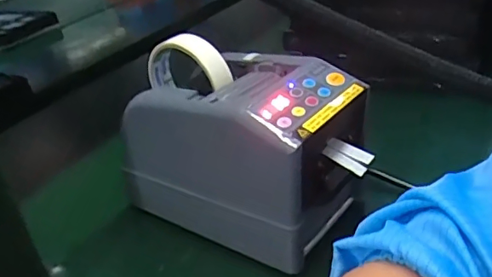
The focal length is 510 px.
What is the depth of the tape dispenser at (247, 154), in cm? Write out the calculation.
Opposite edges: (130, 102), (354, 202)
Actual size ~ 20.2 cm
Apparent size = sqrt((354 - 130)**2 + (202 - 102)**2) = 245 px
Depth = focal length * actual size / apparent size = 510 * 20.2 / 245 = 42.0 cm
